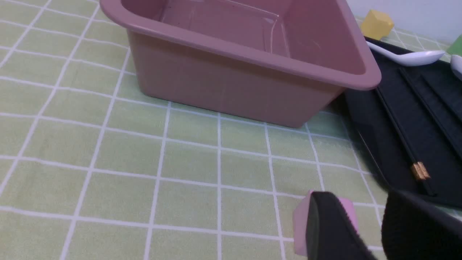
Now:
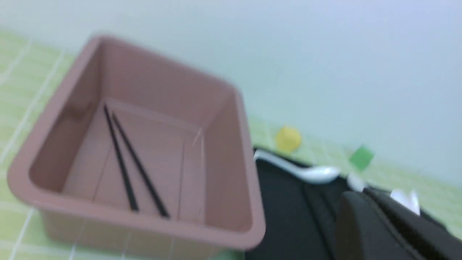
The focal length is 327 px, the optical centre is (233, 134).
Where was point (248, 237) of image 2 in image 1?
[365, 79]
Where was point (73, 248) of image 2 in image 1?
[169, 104]
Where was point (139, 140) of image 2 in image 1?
[216, 18]
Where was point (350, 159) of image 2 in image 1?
[448, 51]
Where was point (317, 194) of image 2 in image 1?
[417, 79]
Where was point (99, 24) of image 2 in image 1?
out of view
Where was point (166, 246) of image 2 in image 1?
[267, 98]
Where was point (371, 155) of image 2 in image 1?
out of view
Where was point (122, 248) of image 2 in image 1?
[218, 104]
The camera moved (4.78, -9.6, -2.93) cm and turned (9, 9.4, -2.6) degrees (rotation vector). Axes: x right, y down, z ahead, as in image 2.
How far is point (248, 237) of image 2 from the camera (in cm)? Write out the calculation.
Match in image 1: (365, 79)
Lens distortion: small
With the camera's turn undone = (365, 79) rotated by (-9, -9.4, 2.6) degrees = (306, 137)
Disparity in y = 137 - 237 = -100 px
Pixels from centre = 137 - 134 = 3 px
Depth = (focal length * move down - pixels from centre * move ahead) / disparity = (327 * (-9.6) - 3 * (-2.93)) / (-100) = (-3139.2 - (-8.79)) / (-100) = -3130.41 / (-100) = 31.3 cm
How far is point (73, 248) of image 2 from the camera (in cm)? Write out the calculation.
Match in image 1: (169, 104)
Lens distortion: small
With the camera's turn undone = (169, 104) rotated by (-9, -9.4, 2.6) degrees = (111, 151)
Disparity in y = 151 - 248 = -97 px
Pixels from centre = 151 - 134 = 17 px
Depth = (focal length * move down - pixels from centre * move ahead) / disparity = (327 * (-9.6) - 17 * (-2.93)) / (-97) = (-3139.2 - (-49.81)) / (-97) = -3089.39 / (-97) = 31.8 cm
